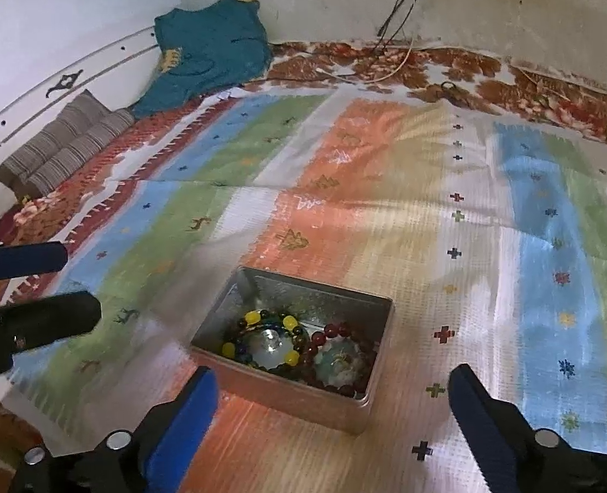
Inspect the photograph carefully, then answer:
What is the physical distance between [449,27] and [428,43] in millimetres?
89

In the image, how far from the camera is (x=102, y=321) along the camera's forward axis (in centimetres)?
34.0

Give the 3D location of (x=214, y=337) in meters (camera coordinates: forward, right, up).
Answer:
(0.271, -0.076, -0.075)

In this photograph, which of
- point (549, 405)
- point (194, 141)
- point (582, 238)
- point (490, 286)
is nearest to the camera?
point (549, 405)

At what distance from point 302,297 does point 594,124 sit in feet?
2.89

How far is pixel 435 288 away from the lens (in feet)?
1.08

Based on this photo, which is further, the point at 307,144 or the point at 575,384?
the point at 307,144

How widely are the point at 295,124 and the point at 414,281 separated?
42.5 cm

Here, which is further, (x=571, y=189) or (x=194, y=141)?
(x=194, y=141)

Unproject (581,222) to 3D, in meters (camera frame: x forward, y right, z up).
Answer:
(0.369, 0.403, 0.050)

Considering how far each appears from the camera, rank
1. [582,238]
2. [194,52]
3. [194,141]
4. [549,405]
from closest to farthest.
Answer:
[549,405] < [582,238] < [194,141] < [194,52]

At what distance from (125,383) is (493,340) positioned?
0.36m

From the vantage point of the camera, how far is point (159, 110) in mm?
846

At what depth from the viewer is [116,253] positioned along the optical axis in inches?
16.90

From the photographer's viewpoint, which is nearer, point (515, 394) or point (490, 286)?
point (515, 394)

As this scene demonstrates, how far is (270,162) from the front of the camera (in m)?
0.54

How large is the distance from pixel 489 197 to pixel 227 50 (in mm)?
897

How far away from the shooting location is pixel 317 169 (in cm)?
51.3

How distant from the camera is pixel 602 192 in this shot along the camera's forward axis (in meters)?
0.42

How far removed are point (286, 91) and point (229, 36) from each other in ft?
1.32

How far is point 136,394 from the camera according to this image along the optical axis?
26.6 cm

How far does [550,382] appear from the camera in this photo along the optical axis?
0.750 feet

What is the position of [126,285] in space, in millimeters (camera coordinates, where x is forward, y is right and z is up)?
(377, -222, -43)
